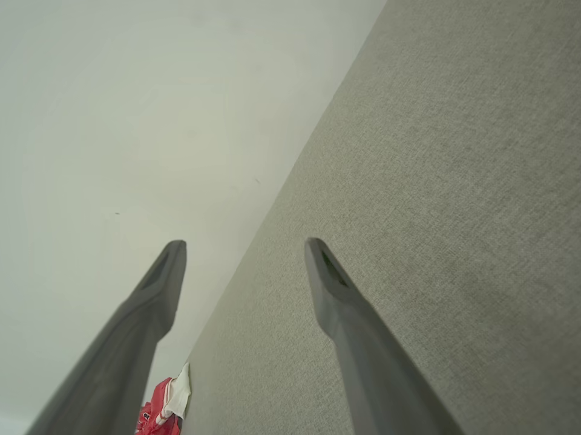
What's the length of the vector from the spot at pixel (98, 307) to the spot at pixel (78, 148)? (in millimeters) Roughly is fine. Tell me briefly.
About 423 mm.

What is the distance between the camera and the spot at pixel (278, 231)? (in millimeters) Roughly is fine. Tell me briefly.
Close to 388 mm.

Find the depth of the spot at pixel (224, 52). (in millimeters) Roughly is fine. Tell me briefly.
Roughly 509 mm from the viewpoint.

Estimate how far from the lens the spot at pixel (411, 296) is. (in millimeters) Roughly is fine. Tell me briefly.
Approximately 183 mm.

